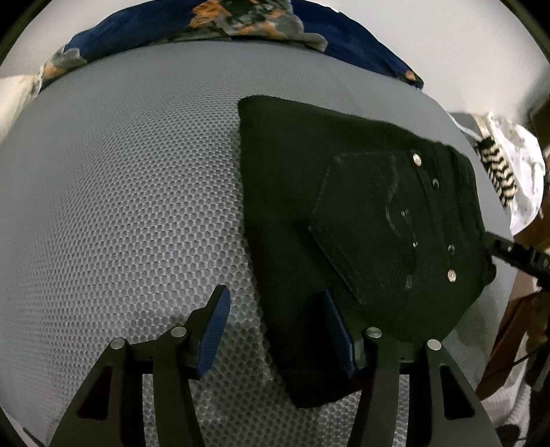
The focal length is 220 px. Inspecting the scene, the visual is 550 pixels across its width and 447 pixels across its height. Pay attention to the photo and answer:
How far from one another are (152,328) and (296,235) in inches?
4.27

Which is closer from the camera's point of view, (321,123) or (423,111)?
(321,123)

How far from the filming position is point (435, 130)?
0.338 meters

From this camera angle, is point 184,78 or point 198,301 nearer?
point 198,301

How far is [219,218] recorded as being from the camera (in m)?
0.147

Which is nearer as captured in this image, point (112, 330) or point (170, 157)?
point (112, 330)

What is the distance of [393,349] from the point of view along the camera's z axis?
6.0 centimetres

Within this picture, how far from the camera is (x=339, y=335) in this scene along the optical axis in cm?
7.9

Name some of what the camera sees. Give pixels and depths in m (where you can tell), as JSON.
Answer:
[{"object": "black pants", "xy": [362, 225], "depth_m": 0.136}, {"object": "grey mesh mattress", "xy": [116, 207]}]

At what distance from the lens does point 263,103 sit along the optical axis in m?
0.158

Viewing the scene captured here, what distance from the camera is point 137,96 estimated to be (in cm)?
19.1

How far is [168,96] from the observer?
0.648 ft

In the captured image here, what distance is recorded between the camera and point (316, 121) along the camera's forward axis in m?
0.159

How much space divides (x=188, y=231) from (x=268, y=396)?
122 mm

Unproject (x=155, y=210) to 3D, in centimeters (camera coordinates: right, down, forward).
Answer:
(-8.8, -1.1, 14.1)

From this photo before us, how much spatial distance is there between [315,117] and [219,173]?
0.296ft

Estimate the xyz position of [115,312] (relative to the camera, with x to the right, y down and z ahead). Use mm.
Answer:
(-106, 57, 104)

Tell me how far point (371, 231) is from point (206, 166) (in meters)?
0.135
